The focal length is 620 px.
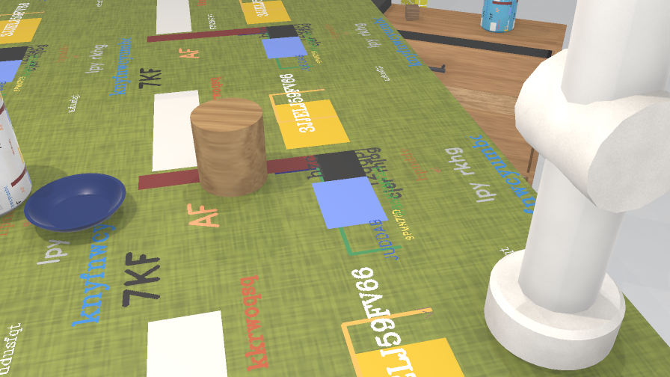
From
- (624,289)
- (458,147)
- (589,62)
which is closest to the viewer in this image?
(589,62)

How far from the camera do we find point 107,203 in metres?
0.525

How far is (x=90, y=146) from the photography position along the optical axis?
610 mm

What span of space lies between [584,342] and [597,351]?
0.016 metres

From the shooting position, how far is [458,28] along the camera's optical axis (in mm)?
1650

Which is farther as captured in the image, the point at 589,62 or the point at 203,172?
the point at 203,172

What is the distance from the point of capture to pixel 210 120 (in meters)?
0.517

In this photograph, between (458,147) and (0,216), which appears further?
(458,147)

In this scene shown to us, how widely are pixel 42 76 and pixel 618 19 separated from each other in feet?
2.203

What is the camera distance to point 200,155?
1.728 feet

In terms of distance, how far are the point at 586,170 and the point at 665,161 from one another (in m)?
0.045

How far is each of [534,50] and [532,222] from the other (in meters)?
1.433

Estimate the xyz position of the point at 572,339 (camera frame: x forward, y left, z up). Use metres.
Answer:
(0.365, -0.140, -0.089)

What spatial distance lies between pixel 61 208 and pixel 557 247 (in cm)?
39.3

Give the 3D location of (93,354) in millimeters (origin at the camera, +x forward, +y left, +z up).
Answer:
(396, 154, -106)

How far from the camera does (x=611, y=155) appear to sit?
0.970 ft

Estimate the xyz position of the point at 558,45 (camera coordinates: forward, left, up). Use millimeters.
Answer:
(1553, -559, 359)

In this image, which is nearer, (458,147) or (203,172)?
(203,172)

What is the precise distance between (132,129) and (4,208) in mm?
160

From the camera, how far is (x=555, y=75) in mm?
328

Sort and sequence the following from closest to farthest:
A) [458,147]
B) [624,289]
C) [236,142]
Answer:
[236,142] < [458,147] < [624,289]

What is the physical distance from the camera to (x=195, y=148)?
0.530 metres

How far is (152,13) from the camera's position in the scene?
0.927 metres
